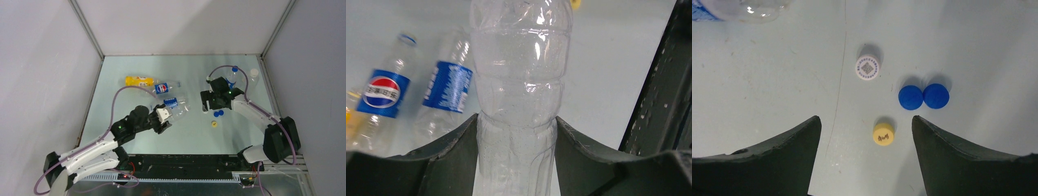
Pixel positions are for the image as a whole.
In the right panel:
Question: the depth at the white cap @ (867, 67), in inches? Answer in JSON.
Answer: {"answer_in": 8.2}

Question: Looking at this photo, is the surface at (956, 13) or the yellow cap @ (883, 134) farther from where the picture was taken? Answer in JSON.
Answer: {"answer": "yellow cap @ (883, 134)"}

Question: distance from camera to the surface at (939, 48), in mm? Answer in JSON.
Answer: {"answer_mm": 203}

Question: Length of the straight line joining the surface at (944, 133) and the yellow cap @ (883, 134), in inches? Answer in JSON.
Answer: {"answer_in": 5.6}

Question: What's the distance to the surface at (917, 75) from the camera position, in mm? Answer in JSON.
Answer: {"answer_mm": 216}

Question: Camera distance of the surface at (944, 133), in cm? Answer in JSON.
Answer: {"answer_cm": 10.1}

